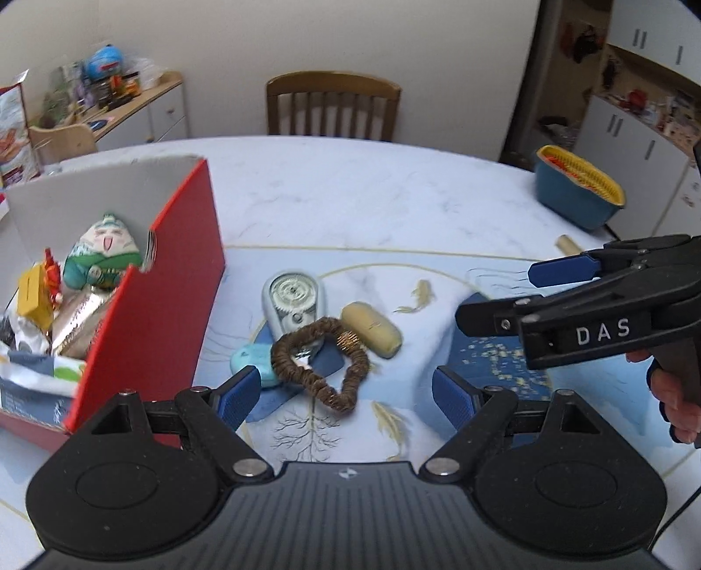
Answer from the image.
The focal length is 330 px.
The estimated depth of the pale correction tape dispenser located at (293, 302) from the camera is 25 cm.
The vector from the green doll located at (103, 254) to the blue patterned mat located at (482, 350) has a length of 32 cm.
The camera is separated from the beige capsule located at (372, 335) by 24 cm.
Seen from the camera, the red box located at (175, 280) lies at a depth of 18 cm.
